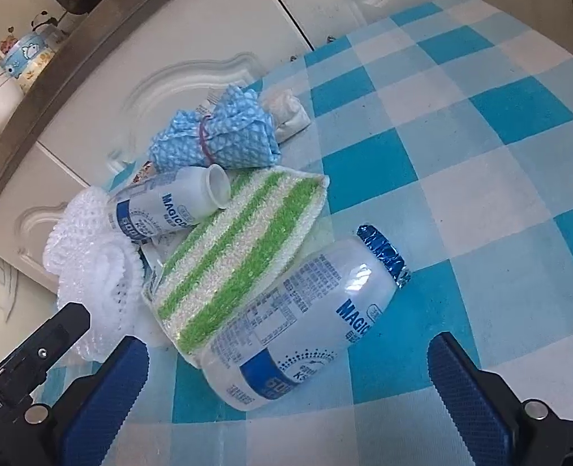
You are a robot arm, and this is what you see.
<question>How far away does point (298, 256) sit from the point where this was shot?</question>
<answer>8.0 in.</answer>
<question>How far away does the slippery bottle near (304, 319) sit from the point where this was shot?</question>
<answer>5.1 in.</answer>
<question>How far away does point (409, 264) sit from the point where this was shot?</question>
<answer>6.4 in.</answer>
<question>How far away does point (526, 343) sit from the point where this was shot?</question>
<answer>4.3 in.</answer>
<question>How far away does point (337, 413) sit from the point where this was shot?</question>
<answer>5.4 in.</answer>
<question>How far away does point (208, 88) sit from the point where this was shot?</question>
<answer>16.6 in.</answer>
